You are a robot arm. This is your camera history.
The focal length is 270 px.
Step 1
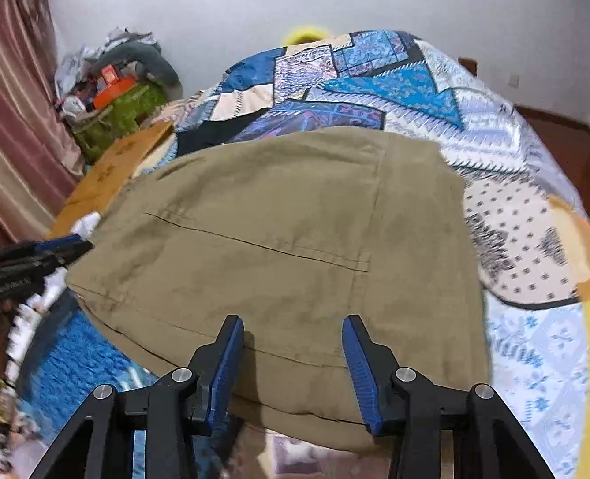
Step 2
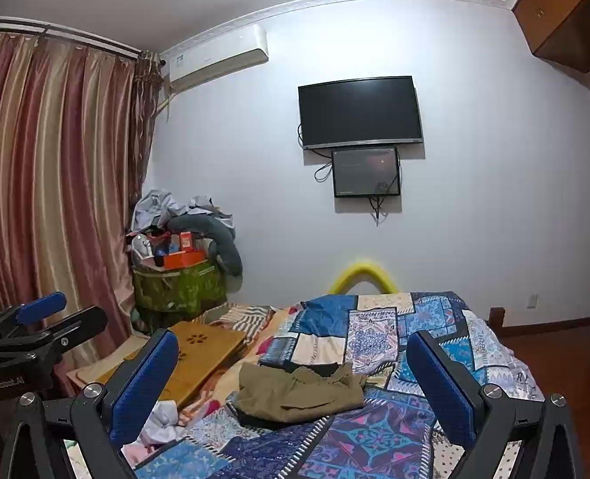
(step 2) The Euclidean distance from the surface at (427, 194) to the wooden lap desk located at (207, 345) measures 56.0 inches.
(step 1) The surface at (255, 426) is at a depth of 3.7 inches.
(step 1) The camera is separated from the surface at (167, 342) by 4.9 inches.
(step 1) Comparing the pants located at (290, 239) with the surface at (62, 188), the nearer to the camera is the pants located at (290, 239).
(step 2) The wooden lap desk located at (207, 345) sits 34.9 inches from the camera.
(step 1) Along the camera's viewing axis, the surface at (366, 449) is 3.2 inches out.
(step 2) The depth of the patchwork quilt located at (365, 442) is 13.9 inches.
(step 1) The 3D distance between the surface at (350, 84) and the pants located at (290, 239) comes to 14.9 inches.
